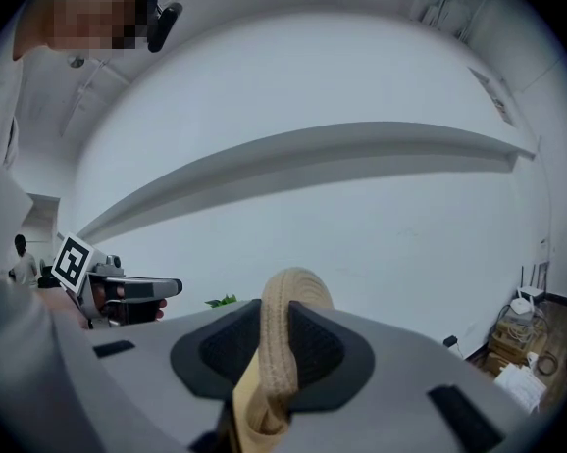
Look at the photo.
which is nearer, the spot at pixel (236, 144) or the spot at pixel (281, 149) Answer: spot at pixel (236, 144)
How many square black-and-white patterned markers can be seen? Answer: There is one square patterned marker.
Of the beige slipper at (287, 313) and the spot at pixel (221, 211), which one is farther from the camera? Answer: spot at pixel (221, 211)
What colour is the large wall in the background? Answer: The large wall is white.
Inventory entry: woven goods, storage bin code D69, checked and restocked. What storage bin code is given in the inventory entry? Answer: D69
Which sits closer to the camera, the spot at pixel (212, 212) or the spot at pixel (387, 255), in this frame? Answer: spot at pixel (387, 255)
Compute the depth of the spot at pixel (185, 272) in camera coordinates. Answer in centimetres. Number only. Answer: 68.1
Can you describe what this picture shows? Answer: A wide-angle view of a white-walled room shows a beige woven item in front of the camera, a grey surface, a hand-held device with a patterned marker on the left, and some clutter on the floor at the right.
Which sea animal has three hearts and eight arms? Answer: The octopus has three hearts and eight arms.
